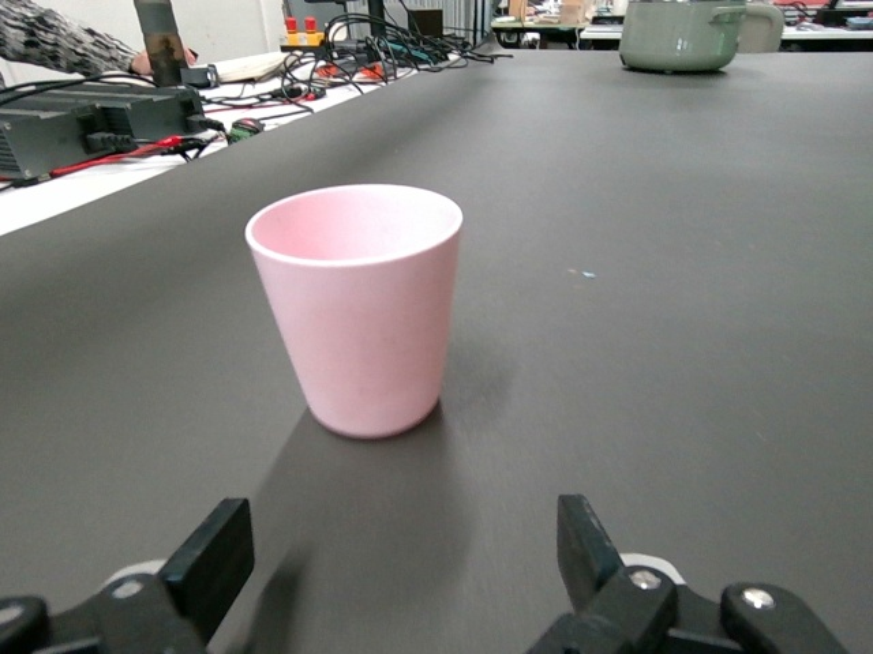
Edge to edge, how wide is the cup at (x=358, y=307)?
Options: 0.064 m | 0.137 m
0.064 m
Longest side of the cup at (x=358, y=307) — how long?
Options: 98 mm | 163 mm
98 mm
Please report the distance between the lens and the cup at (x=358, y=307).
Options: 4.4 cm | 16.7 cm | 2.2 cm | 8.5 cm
16.7 cm
